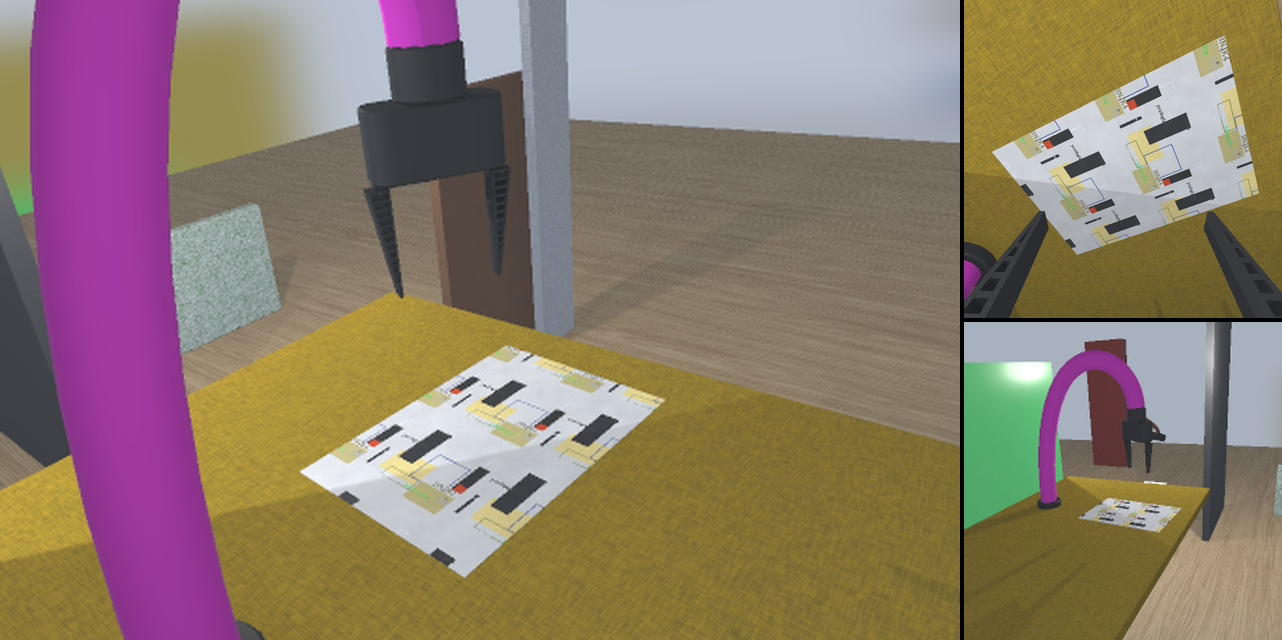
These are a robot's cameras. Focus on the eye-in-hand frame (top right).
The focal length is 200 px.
Query: Operator check: the sheet of paper left or right of TCP? Format: JSON
Result: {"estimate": "right"}
Query: Does the TCP fall short of the sheet of paper after 2 inches along its heading? Format: JSON
Result: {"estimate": true}
